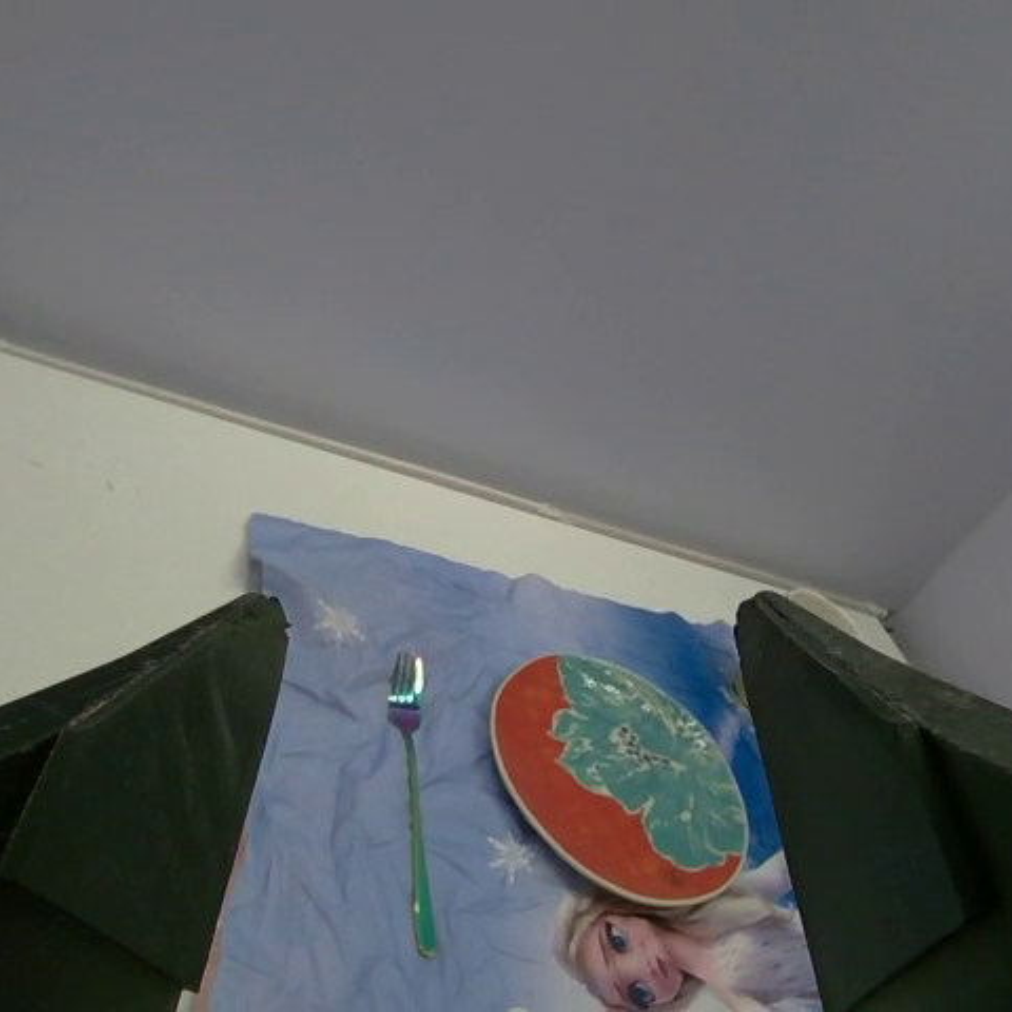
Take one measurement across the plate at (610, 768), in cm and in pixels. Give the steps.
True span: about 21.2 cm
Edge pixels: (513, 673), (727, 886)
Span in pixels = sqrt((727 - 513)^2 + (886 - 673)^2) = 302 px
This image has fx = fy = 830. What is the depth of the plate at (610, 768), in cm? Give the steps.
Depth = focal length * true span / span in pixels = 830 * 21.2 / 302 = 58.3 cm
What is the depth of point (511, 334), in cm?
78.6
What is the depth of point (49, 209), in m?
0.65
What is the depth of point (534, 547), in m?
0.83
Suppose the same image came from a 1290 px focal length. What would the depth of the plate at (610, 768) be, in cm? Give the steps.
Depth = focal length * true span / span in pixels = 1290 * 21.2 / 302 = 90.6 cm
